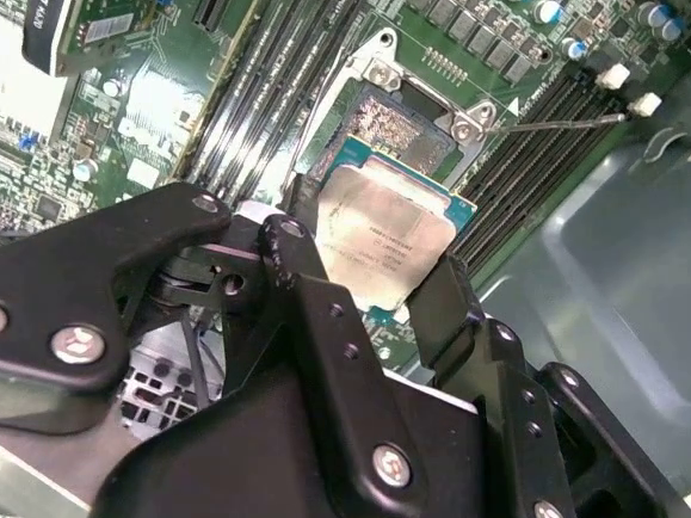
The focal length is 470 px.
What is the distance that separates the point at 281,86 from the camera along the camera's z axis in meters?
0.21

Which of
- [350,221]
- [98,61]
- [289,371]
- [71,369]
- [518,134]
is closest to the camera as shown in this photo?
[71,369]

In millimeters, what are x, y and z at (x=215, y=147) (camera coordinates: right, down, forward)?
(-62, -53, 226)

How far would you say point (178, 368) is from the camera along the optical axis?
1.064 feet

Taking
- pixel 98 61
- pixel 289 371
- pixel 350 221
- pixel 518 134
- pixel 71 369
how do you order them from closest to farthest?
pixel 71 369 < pixel 289 371 < pixel 350 221 < pixel 98 61 < pixel 518 134

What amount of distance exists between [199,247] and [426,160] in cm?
15.2

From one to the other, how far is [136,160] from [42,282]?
0.18 metres

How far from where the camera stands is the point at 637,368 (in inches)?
6.48

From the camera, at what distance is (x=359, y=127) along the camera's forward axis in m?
0.22

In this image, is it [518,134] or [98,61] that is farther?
[518,134]

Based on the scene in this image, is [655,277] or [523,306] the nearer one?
[655,277]

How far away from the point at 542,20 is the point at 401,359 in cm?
19.9

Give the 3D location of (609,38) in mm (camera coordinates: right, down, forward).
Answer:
(114, -95, 203)

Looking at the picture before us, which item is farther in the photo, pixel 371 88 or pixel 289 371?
pixel 371 88

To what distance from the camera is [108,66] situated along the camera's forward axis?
0.686 feet

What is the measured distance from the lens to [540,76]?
0.692ft

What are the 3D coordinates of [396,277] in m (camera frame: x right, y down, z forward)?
(0.017, 0.006, 0.156)

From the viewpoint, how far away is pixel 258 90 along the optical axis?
0.697 ft

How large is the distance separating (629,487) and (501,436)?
0.104ft

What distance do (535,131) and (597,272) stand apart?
0.232ft

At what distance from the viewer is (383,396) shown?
2.94 inches

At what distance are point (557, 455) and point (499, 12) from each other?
18.0 cm

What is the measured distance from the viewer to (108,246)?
81 millimetres
